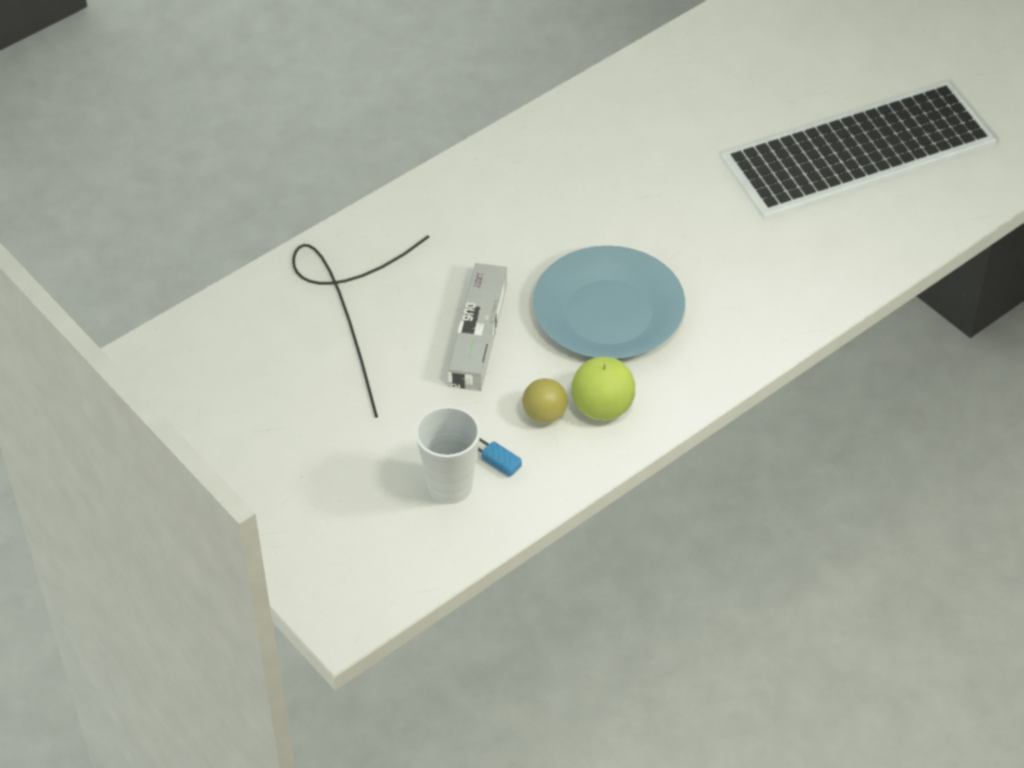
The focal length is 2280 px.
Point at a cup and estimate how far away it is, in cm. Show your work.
Pixel: (448, 452)
Opposite edges: (447, 406), (447, 503)
Span in pixels = 503 - 406 = 97 px
Actual span ≈ 11.9 cm
Depth = focal length * actual span / span in pixels = 2280 * 11.9 / 97 = 279.7 cm
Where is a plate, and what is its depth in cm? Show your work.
Pixel: (609, 301)
Opposite edges: (533, 297), (684, 305)
Span in pixels = sqrt((684 - 533)^2 + (305 - 297)^2) = 151 px
Actual span ≈ 19.4 cm
Depth = focal length * actual span / span in pixels = 2280 * 19.4 / 151 = 292.9 cm
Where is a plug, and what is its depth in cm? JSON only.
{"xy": [500, 458], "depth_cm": 277.3}
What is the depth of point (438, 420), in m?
2.719
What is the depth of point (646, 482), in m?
3.877
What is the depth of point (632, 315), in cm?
293.9
